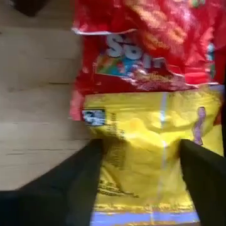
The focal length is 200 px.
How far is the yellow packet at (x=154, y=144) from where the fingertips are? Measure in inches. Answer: Estimated at 0.5 inches.
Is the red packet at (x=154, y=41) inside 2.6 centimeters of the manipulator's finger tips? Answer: No
